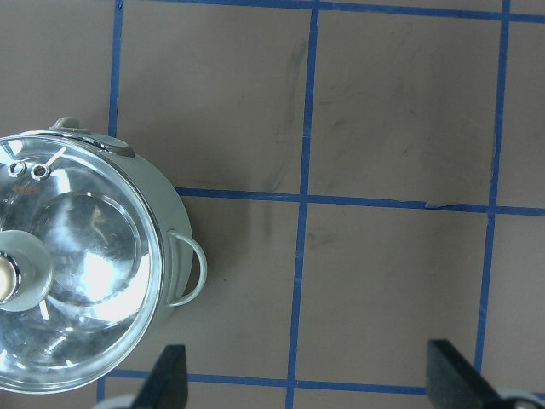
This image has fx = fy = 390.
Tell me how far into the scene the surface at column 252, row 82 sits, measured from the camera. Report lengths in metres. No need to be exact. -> 0.48 m
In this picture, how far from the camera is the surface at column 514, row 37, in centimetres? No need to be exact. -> 48 cm
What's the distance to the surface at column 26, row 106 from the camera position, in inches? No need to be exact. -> 19 in
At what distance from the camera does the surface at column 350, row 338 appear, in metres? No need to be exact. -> 0.50 m
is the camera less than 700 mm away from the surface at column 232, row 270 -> yes
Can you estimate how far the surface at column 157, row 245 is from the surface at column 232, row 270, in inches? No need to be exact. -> 6 in
